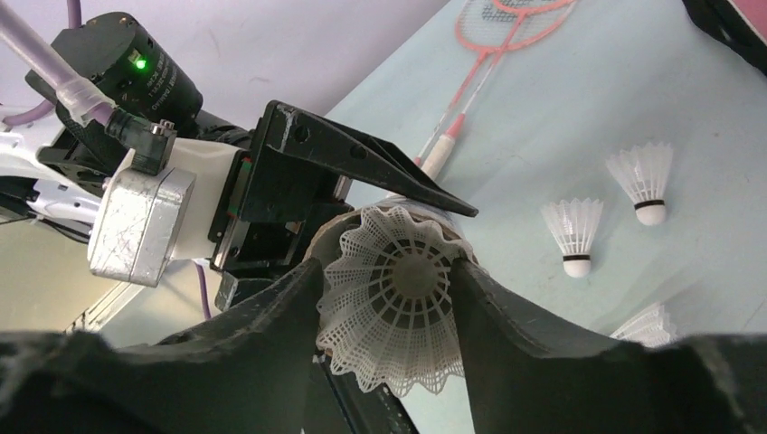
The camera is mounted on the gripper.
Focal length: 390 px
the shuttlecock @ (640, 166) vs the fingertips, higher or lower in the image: higher
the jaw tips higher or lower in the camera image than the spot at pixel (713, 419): higher
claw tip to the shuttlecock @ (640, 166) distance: 0.363 meters
